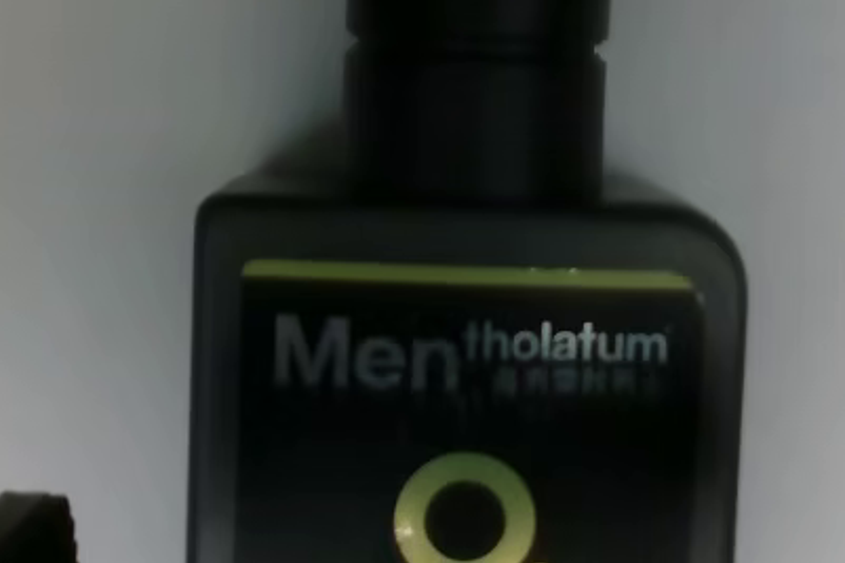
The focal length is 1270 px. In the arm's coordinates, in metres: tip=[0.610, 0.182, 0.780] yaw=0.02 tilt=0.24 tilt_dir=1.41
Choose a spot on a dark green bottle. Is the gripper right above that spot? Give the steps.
Dark green bottle: pixel (462, 452)
Where the gripper would land: (480, 465)
Gap right in the picture: about -0.002 m
Gap up in the picture: about 0.002 m
Picture right, in the arm's axes = (cos(yaw), sin(yaw)) = (cos(0.02), sin(0.02)) = (1.000, 0.020)
Picture up, in the arm's axes = (-sin(yaw), cos(yaw)) = (-0.020, 1.000)
Move = gap right * picture right + gap up * picture up = -0.002 * (1.000, 0.020) + 0.002 * (-0.020, 1.000) = (-0.002, 0.002) m
Goal = tip + move = (0.610, 0.182) + (-0.002, 0.002) = (0.608, 0.184) m
Distance to move = sqrt((-0.002)^2 + 0.002^2) = 0.003 m
Lined up (within 0.02 m)? 0.003 < 0.02, so yes
